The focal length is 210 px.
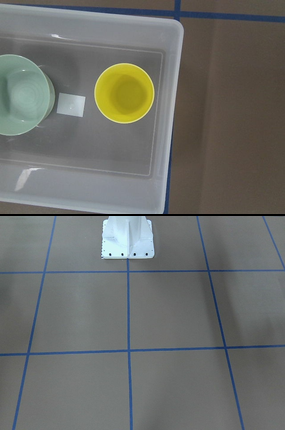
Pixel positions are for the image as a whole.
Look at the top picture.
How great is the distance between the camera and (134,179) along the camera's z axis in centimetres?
34.7

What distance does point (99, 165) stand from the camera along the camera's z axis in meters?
0.35

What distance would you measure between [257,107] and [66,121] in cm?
31.9

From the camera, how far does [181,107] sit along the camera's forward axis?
1.130 ft

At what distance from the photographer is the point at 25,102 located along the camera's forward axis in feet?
1.14

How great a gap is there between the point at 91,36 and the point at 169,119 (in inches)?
7.41

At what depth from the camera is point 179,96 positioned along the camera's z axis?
344mm

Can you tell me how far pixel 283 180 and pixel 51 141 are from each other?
0.40 meters

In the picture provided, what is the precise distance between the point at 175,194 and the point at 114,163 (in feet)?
0.38

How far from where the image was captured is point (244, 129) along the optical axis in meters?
0.34

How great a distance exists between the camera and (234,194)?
34.6 centimetres

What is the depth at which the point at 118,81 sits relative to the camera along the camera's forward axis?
0.33m

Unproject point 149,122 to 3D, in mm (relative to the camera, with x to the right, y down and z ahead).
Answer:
(11, 24, 347)

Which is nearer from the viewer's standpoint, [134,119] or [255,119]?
[134,119]

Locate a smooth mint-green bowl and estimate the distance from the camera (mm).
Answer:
(22, 94), 348 mm

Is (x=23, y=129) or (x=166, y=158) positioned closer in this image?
(x=166, y=158)

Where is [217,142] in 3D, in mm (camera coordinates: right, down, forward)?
(124, 56, 344)

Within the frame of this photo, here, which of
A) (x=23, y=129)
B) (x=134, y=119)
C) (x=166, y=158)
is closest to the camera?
(x=166, y=158)

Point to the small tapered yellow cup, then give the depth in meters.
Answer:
(125, 93), 0.342 meters
